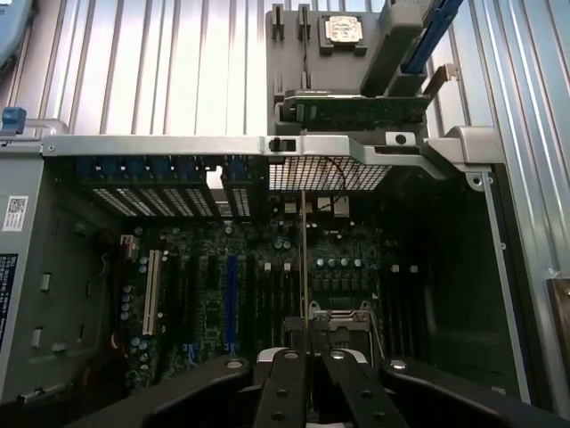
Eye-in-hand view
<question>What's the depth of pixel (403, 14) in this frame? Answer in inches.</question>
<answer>13.0 in</answer>
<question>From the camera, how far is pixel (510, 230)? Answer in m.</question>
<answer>0.251 m</answer>
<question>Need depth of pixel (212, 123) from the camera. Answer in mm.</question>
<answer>451 mm</answer>
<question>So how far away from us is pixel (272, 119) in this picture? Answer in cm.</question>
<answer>44.4 cm</answer>
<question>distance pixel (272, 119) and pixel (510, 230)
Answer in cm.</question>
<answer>29.4 cm</answer>
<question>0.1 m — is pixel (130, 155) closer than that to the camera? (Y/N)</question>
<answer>N</answer>
